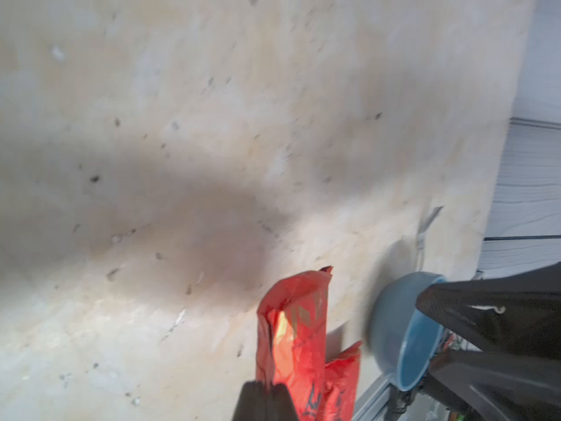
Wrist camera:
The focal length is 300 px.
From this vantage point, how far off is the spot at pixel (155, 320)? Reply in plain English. Somewhere near 13.6 centimetres.
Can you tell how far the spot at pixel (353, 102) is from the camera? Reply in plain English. 21.6 centimetres, roughly.
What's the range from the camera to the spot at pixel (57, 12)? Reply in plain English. Looks like 9.1 centimetres.
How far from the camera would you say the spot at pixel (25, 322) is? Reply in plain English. The camera is 9.9 centimetres from the spot at pixel (25, 322).
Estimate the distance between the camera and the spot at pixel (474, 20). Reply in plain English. The camera is 34.3 centimetres from the spot at pixel (474, 20).
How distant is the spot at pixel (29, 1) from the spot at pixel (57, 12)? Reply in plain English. Roughly 0.7 centimetres in a straight line.
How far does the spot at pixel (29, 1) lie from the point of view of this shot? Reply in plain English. 8.6 centimetres, roughly.
